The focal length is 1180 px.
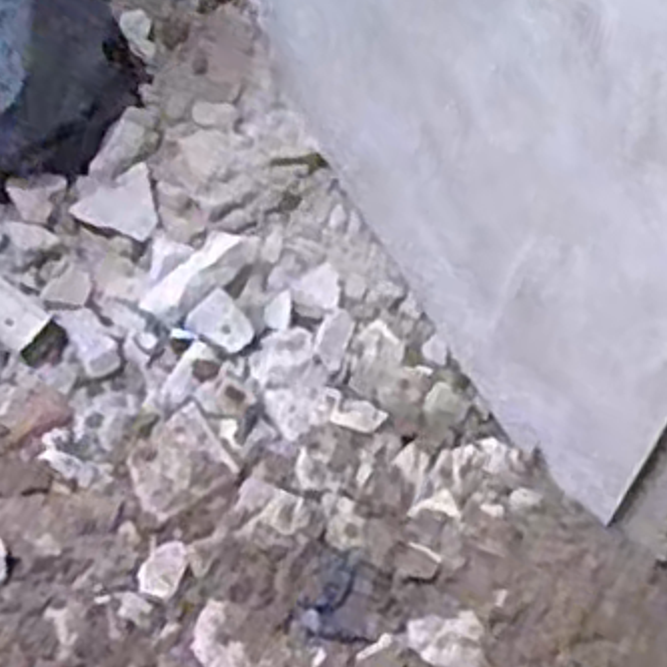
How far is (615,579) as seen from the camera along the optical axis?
67.9 centimetres

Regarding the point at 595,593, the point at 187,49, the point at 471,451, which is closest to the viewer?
the point at 595,593

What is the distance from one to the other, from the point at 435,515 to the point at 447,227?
183 mm

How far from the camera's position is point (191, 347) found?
2.782 ft

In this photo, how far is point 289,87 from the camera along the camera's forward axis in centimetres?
93.8

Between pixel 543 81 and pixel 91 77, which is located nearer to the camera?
pixel 543 81

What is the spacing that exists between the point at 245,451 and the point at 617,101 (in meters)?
0.394

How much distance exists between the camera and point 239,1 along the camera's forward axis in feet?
3.335

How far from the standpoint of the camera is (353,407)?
0.818 metres

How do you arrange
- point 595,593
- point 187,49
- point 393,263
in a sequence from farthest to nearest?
point 187,49 → point 393,263 → point 595,593

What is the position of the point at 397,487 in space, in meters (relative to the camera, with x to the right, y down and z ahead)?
(0.041, 0.099, 0.771)

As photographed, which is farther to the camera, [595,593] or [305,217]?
[305,217]

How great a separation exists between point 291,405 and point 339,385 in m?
0.037

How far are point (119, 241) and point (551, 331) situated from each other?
14.57 inches

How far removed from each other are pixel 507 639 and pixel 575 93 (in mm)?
300

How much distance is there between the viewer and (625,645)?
0.646 m

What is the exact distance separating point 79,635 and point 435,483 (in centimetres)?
24.4

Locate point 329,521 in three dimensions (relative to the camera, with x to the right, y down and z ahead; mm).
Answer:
(-3, 120, 758)

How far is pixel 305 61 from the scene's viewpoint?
0.915 metres

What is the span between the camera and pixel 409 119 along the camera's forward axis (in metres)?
0.768

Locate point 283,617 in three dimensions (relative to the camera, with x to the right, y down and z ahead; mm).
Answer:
(-30, 168, 706)

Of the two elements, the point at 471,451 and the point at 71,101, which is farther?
the point at 71,101

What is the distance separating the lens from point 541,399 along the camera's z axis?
734 millimetres
